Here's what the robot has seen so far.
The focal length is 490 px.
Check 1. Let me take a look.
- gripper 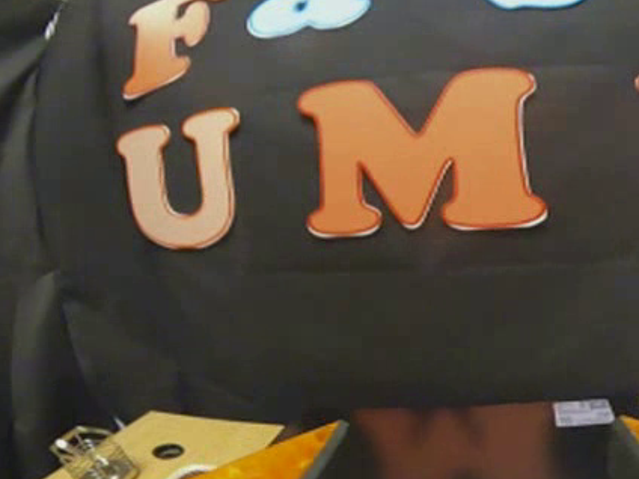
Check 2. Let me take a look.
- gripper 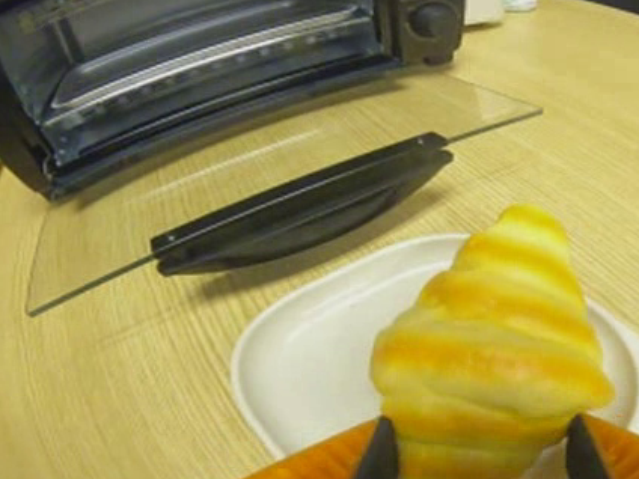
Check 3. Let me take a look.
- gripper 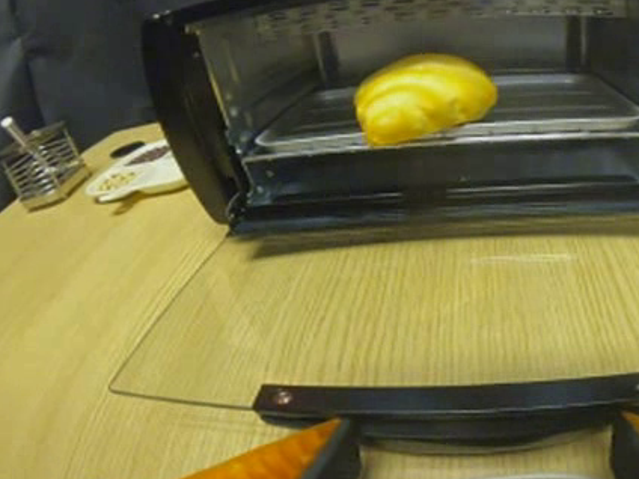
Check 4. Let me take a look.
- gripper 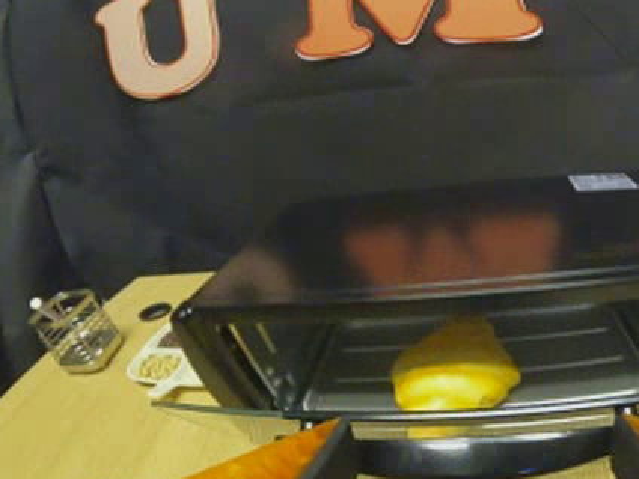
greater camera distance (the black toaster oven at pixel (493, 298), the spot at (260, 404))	spot at (260, 404)
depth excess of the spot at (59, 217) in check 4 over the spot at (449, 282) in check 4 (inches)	35.0
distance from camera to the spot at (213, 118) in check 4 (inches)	34.1
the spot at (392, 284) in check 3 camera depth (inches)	10.3
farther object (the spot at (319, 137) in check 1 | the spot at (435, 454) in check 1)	spot at (319, 137) in check 1
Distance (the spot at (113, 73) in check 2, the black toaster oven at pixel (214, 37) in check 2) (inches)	3.4
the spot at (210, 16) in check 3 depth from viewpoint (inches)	9.7
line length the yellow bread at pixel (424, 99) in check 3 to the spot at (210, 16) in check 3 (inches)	5.3
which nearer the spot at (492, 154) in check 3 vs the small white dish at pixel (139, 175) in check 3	spot at (492, 154) in check 3
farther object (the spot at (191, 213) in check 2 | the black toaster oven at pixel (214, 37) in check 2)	black toaster oven at pixel (214, 37) in check 2
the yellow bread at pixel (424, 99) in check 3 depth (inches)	9.4
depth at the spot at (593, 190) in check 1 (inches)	24.7
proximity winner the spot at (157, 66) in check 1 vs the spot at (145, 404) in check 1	spot at (157, 66) in check 1
